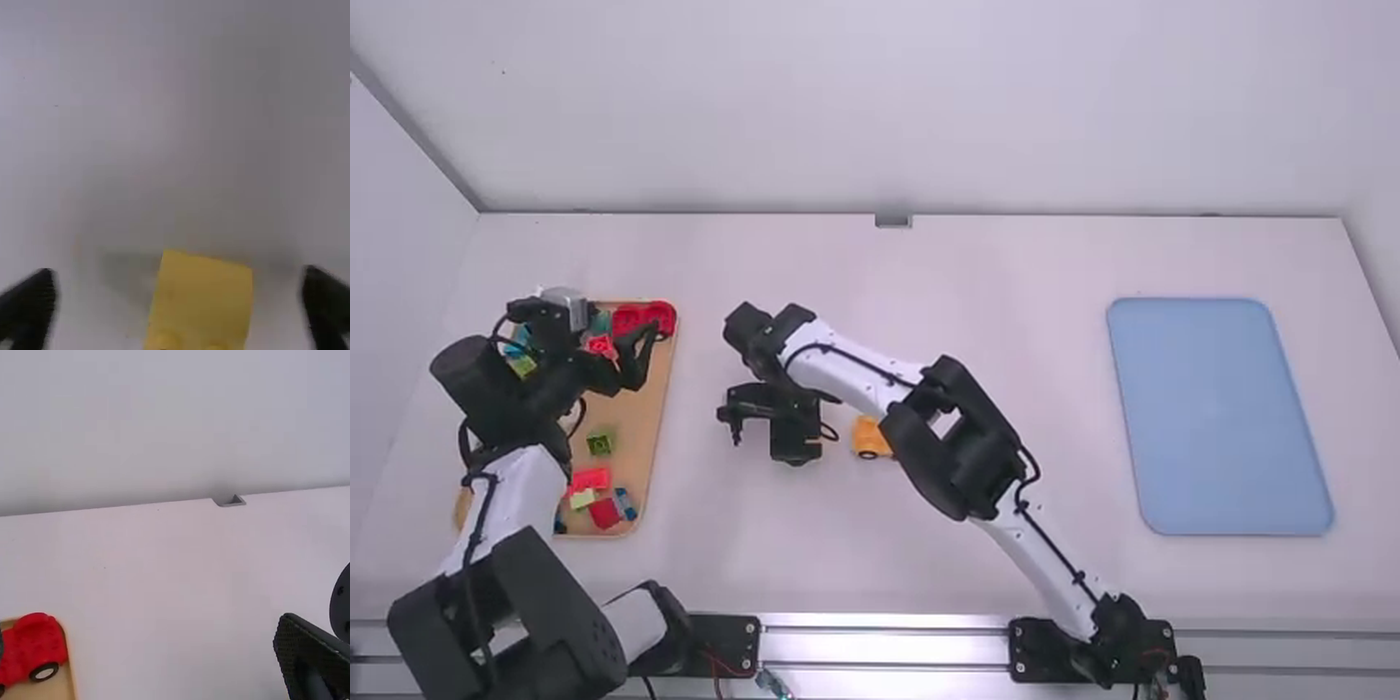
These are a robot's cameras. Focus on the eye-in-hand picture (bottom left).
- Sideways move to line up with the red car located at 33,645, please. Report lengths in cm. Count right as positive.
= -10.2
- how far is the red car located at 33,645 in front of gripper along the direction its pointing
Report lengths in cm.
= 12.6
